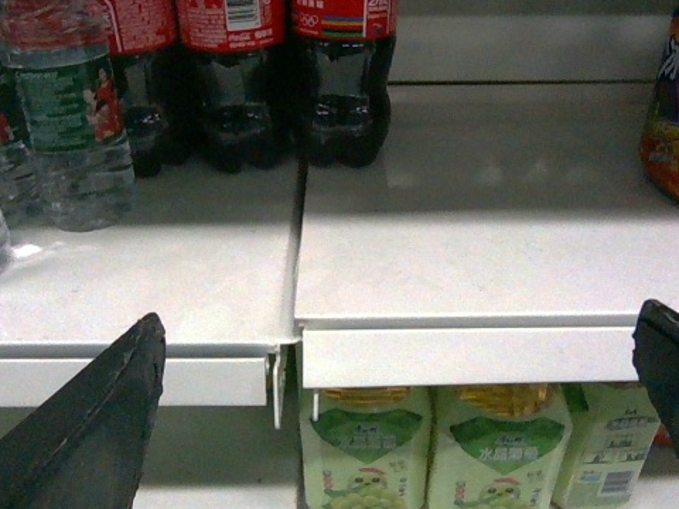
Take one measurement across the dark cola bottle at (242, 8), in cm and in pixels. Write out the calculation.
Real span ≈ 7.5 cm
Edges: (178, 10), (285, 8)
Span in pixels = √((285 - 178)² + (10 - 8)²) = 107 px
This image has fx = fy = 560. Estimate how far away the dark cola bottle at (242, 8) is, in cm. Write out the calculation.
Distance from the camera = focal length · real span / span in pixels = 560 · 7.5 / 107 = 39.3 cm
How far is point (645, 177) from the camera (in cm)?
43.1
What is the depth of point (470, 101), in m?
0.572
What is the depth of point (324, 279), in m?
0.320
